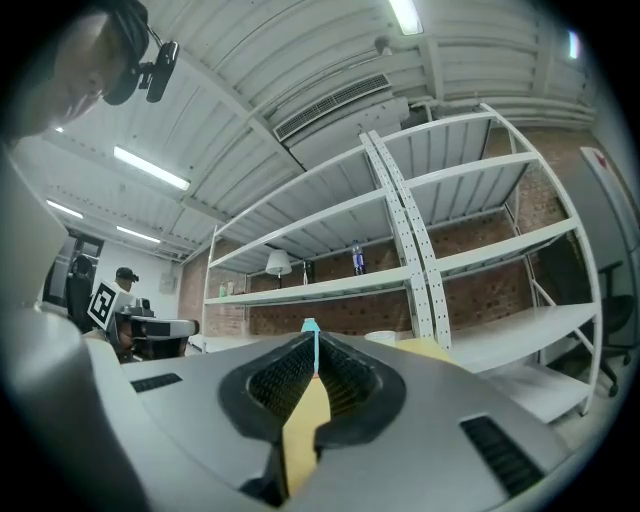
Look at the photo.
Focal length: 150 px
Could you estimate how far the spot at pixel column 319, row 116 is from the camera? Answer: 114.8 cm
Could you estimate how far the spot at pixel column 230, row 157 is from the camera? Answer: 170.7 cm
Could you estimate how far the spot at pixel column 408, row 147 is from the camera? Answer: 80.9 cm
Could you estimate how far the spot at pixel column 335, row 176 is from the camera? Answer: 108.4 cm
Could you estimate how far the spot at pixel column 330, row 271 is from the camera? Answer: 146.1 cm
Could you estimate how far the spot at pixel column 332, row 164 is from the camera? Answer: 95.0 cm
